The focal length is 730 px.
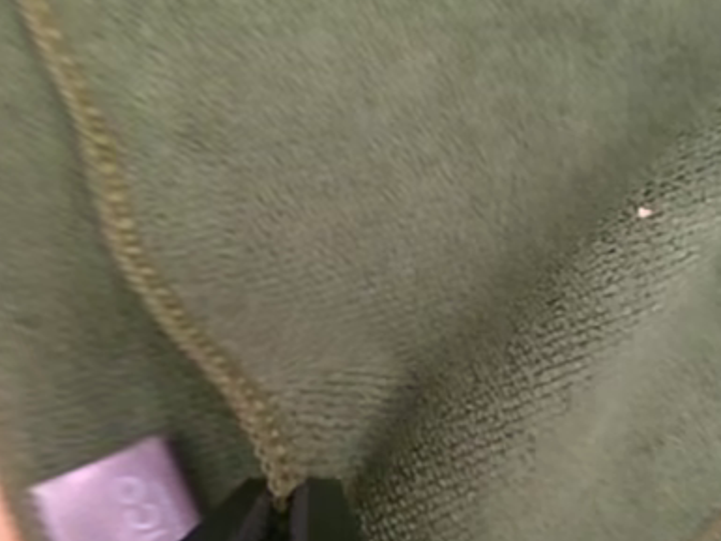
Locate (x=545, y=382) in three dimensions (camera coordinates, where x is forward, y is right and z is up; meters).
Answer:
(0.160, 0.041, -0.025)

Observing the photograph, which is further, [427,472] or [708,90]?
[708,90]

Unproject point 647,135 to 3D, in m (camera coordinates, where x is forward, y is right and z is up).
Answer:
(0.193, 0.075, 0.035)

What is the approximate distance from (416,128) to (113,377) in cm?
8.9

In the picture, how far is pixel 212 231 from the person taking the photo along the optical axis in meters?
0.16

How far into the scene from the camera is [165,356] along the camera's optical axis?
15.0 cm

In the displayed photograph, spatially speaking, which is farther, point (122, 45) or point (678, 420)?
point (678, 420)

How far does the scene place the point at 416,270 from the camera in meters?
0.17

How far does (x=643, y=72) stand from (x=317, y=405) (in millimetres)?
126

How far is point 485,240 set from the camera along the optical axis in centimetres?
17.5

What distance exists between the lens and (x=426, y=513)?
0.15 metres

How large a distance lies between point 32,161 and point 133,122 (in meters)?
0.02

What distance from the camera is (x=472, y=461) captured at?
15.4 centimetres

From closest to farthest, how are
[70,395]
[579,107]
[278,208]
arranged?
1. [70,395]
2. [278,208]
3. [579,107]

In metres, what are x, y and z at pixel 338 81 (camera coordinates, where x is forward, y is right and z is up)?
(0.172, -0.005, 0.043)

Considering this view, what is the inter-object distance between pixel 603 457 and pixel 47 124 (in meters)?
0.14

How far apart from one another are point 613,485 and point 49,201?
0.470 ft

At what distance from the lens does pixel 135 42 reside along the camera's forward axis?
158 millimetres

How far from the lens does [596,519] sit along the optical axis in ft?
0.56

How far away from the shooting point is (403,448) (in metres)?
0.15

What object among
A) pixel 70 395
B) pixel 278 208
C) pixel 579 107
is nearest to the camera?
pixel 70 395

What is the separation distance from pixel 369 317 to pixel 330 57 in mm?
61
